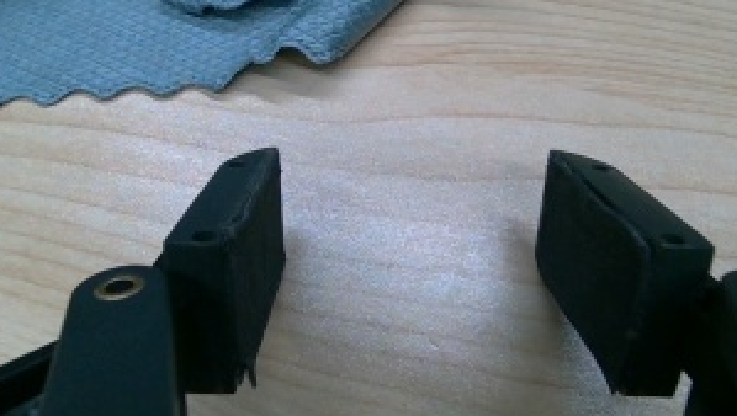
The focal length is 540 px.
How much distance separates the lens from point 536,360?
0.326 ft

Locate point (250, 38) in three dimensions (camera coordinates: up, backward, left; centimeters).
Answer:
(4.3, -13.2, 3.0)

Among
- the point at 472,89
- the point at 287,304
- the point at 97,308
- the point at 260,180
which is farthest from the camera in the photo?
the point at 472,89

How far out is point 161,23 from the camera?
13.5cm

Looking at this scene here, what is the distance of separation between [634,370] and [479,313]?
35mm

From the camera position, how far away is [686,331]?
0.223ft

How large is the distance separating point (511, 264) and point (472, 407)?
0.093 feet

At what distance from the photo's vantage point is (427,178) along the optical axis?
0.379 feet

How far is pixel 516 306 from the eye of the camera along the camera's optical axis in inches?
4.08

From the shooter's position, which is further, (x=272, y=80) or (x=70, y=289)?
(x=272, y=80)

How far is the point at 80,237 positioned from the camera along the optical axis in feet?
0.359

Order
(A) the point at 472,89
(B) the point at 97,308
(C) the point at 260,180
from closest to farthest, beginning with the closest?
(B) the point at 97,308 < (C) the point at 260,180 < (A) the point at 472,89

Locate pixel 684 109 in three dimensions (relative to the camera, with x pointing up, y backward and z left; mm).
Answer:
(23, -124, -74)

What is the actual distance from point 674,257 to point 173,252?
61 millimetres

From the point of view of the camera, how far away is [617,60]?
0.430ft

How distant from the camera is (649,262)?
6.5 centimetres

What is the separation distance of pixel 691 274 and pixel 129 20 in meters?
0.136

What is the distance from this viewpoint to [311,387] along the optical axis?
97 mm

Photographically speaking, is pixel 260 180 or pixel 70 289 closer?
pixel 260 180

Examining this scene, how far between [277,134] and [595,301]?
0.246ft

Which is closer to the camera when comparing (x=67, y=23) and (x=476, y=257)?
(x=476, y=257)

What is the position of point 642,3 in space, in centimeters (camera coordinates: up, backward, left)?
(5.5, -14.0, -7.3)
